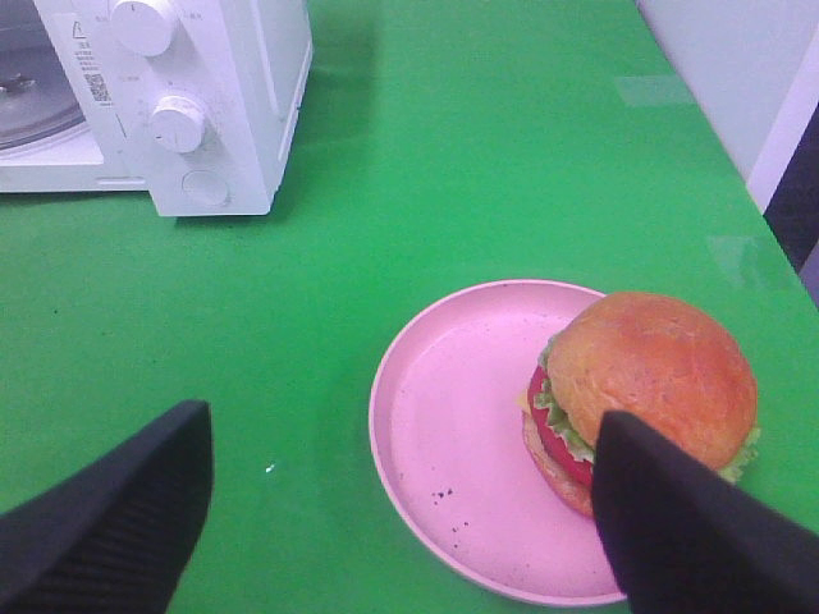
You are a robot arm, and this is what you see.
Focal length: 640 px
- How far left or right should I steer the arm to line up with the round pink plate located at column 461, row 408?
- Close to 37 millimeters right.
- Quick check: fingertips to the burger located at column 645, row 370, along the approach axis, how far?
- Approx. 176 millimeters.
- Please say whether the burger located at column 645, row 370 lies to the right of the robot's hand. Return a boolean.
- true
